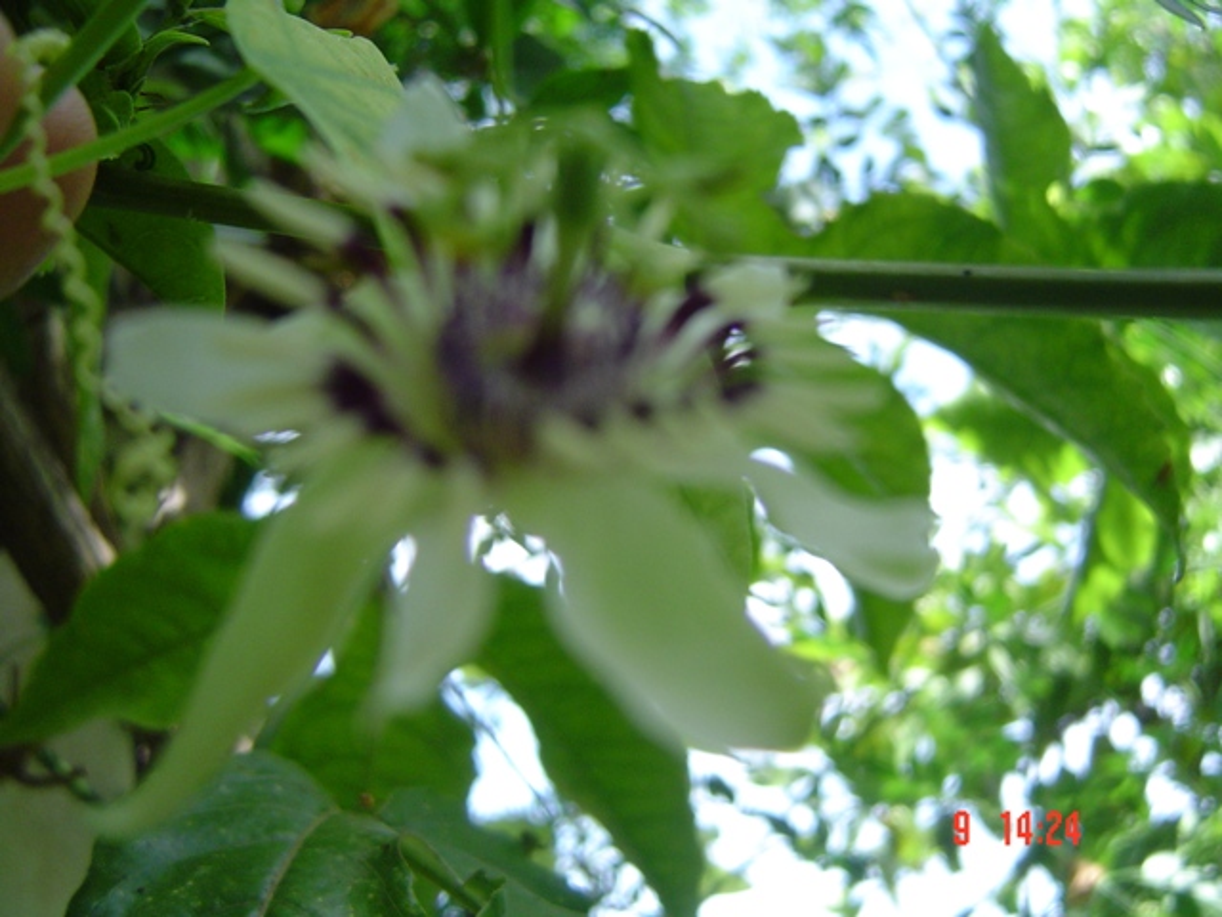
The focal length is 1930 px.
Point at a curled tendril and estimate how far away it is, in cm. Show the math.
Pixel: (88, 304)
Edges: (16, 41), (146, 522)
Size in the image = √((146 - 16)² + (522 - 41)²) = 498 px
Physical size ≈ 4.6 cm
Distance from the camera = focal length × physical size / size in the image = 1930 × 4.6 / 498 = 17.8 cm
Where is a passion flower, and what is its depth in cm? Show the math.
Pixel: (510, 434)
Edges: (109, 371), (928, 520)
Size in the image = √((928 - 109)² + (520 - 371)²) = 832 px
Physical size ≈ 5.5 cm
Distance from the camera = focal length × physical size / size in the image = 1930 × 5.5 / 832 = 12.8 cm
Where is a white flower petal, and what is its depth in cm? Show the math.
Pixel: (281, 618)
Edges: (132, 831), (396, 453)
Size in the image = √((396 - 132)² + (831 - 453)²) = 461 px
Physical size ≈ 3.0 cm
Distance from the camera = focal length × physical size / size in the image = 1930 × 3.0 / 461 = 12.6 cm
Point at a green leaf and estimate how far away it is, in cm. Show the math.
Pixel: (1033, 348)
Edges: (854, 207), (1186, 482)
Size in the image = √((1186 - 854)² + (482 - 207)²) = 431 px
Physical size ≈ 5.0 cm
Distance from the camera = focal length × physical size / size in the image = 1930 × 5.0 / 431 = 22.4 cm
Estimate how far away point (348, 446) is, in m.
0.127
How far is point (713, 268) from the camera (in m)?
0.140
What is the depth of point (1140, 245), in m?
0.253
